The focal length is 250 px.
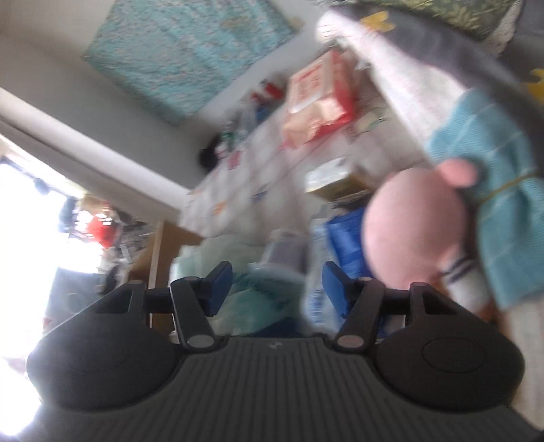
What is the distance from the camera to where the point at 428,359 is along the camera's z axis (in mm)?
44

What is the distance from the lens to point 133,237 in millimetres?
1935

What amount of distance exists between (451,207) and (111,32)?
84.86 inches

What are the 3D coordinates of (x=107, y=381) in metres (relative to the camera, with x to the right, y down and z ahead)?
(-0.036, 0.037, 0.035)

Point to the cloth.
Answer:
[506, 217]

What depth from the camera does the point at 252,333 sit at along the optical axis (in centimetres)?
24.4

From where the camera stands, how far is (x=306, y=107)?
370 millimetres

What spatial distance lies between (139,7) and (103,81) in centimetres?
68.0

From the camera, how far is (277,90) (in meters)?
1.73

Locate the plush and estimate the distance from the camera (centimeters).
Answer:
(414,231), 15.1 centimeters

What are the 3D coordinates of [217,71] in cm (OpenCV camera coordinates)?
(-43.3, -98.6, 165.9)

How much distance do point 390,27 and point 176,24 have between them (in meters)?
1.70

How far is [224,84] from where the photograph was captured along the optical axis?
1747 mm

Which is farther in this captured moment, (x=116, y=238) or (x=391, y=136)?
(x=116, y=238)

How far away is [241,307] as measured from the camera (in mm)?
261

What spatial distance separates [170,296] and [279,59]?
190.0 centimetres

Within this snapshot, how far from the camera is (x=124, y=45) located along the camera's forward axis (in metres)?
1.35

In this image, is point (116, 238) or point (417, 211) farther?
point (116, 238)

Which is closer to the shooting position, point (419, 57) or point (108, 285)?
point (419, 57)
